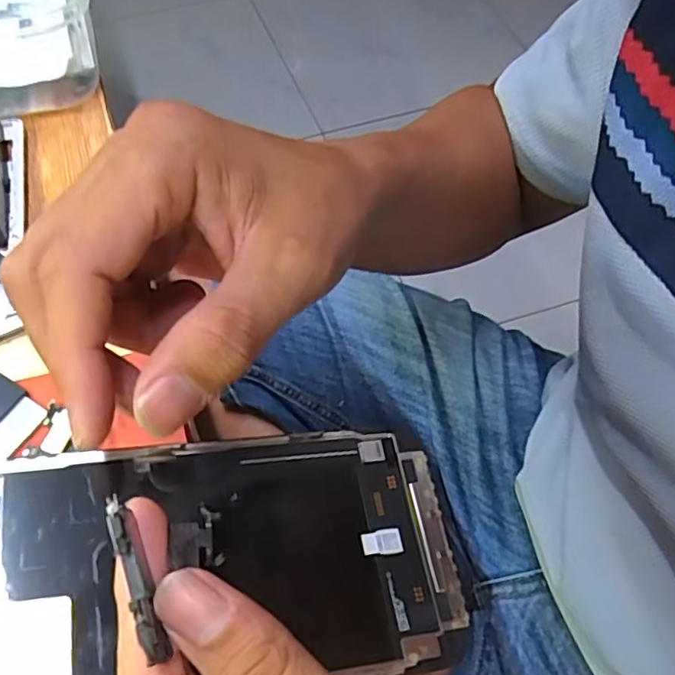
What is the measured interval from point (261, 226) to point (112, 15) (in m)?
1.588

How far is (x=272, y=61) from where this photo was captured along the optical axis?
1572 millimetres

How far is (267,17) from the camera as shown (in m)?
1.505

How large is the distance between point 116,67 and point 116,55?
0.110ft

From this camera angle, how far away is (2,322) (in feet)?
0.976

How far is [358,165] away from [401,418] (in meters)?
0.271

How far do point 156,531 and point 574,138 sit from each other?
0.275 meters

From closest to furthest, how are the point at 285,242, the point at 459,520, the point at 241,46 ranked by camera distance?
1. the point at 285,242
2. the point at 459,520
3. the point at 241,46

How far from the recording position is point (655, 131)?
272mm

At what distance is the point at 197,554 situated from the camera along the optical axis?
16.1 centimetres

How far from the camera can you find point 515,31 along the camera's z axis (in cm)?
180.0

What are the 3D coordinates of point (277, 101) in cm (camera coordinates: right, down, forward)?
(-17.4, -61.2, 163.4)

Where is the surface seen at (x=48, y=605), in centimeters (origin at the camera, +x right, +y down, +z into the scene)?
(-8.1, 7.5, 15.7)

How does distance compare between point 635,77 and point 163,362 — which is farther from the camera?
point 635,77

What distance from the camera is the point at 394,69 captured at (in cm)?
173.0

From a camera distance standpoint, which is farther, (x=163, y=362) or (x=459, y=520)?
(x=459, y=520)

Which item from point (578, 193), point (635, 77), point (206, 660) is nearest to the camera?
point (206, 660)

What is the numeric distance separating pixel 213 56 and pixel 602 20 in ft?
4.702

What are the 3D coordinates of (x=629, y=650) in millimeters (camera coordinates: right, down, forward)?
(146, 161, 324)

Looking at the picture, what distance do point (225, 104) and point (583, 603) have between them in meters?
1.538

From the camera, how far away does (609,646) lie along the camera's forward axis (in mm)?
333

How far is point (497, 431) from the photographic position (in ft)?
1.474

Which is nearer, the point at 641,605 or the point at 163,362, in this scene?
the point at 163,362
